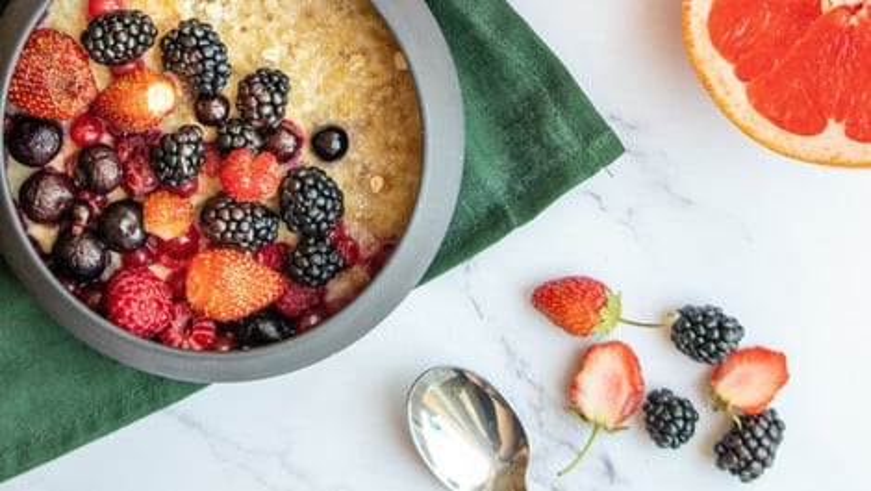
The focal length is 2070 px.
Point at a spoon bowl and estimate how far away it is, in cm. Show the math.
Position in the image: (467, 432)
Edge pixels: (419, 377), (519, 490)
Apparent size = sqrt((519 - 419)^2 + (490 - 377)^2) = 151 px
Physical size: about 4.9 cm
Depth = focal length * physical size / apparent size = 2070 * 4.9 / 151 = 67.2 cm
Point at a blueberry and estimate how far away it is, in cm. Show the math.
Position in the image: (47, 197)
Edge pixels: (23, 210), (73, 182)
Apparent size = sqrt((73 - 23)^2 + (210 - 182)^2) = 57 px
Physical size: about 1.7 cm
Depth = focal length * physical size / apparent size = 2070 * 1.7 / 57 = 61.7 cm
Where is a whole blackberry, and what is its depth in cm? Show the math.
Position in the image: (238, 223)
Edge pixels: (201, 215), (277, 230)
Apparent size = sqrt((277 - 201)^2 + (230 - 215)^2) = 77 px
Physical size: about 2.3 cm
Depth = focal length * physical size / apparent size = 2070 * 2.3 / 77 = 61.8 cm
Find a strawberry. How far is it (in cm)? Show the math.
Position in the image: (606, 390)
Edge pixels: (562, 475), (621, 341)
Apparent size = sqrt((621 - 562)^2 + (475 - 341)^2) = 146 px
Physical size: about 4.8 cm
Depth = focal length * physical size / apparent size = 2070 * 4.8 / 146 = 68.1 cm
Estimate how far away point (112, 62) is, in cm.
62.2
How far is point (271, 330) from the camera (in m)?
0.638
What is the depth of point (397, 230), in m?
0.639
